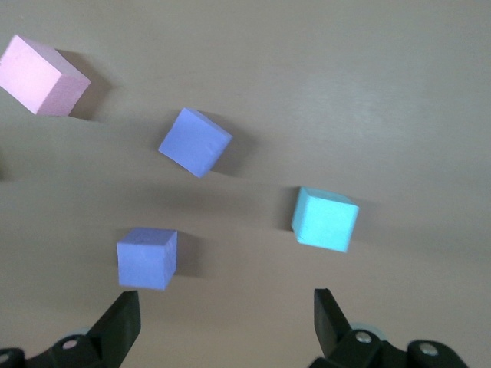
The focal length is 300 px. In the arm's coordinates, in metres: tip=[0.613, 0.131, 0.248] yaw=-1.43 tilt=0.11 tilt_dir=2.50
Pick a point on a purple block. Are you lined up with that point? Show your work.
Purple block: pixel (195, 142)
Where the gripper would land: (251, 193)
Error right in the picture ≈ -0.061 m
Error up in the picture ≈ 0.074 m
Picture right, in the arm's axes = (cos(yaw), sin(yaw)) = (cos(-1.43), sin(-1.43)) = (0.140, -0.990)
Picture up, in the arm's axes = (-sin(yaw), cos(yaw)) = (0.990, 0.140)
Move = error right × picture right + error up × picture up = -0.061 × (0.140, -0.990) + 0.074 × (0.990, 0.140) = (0.065, 0.071) m
Target = tip + move = (0.613, 0.131) + (0.065, 0.071) = (0.678, 0.202) m
Length of the move = √(0.065² + 0.071²) = 0.096 m
Lined up (within 0.02 m)? 0.096 ≥ 0.02, so no
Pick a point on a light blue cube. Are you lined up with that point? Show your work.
Light blue cube: pixel (324, 218)
Where the gripper would land: (251, 193)
Error right in the picture ≈ 0.089 m
Error up in the picture ≈ -0.017 m
Picture right, in the arm's axes = (cos(yaw), sin(yaw)) = (cos(-1.43), sin(-1.43)) = (0.140, -0.990)
Picture up, in the arm's axes = (-sin(yaw), cos(yaw)) = (0.990, 0.140)
Move = error right × picture right + error up × picture up = 0.089 × (0.140, -0.990) + (-0.017) × (0.990, 0.140) = (-0.004, -0.090) m
Target = tip + move = (0.613, 0.131) + (-0.004, -0.090) = (0.609, 0.041) m
Length of the move = √((-0.004)² + (-0.090)²) = 0.090 m
Lined up (within 0.02 m)? 0.090 ≥ 0.02, so no
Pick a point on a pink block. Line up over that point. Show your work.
Pink block: pixel (36, 74)
Where the gripper would land: (251, 193)
Error right in the picture ≈ -0.241 m
Error up in the picture ≈ 0.153 m
Picture right, in the arm's axes = (cos(yaw), sin(yaw)) = (cos(-1.43), sin(-1.43)) = (0.140, -0.990)
Picture up, in the arm's axes = (-sin(yaw), cos(yaw)) = (0.990, 0.140)
Move = error right × picture right + error up × picture up = -0.241 × (0.140, -0.990) + 0.153 × (0.990, 0.140) = (0.118, 0.260) m
Target = tip + move = (0.613, 0.131) + (0.118, 0.260) = (0.731, 0.391) m
Length of the move = √(0.118² + 0.260²) = 0.286 m
Lined up before the move (within 0.02 m)? 0.286 ≥ 0.02, so no
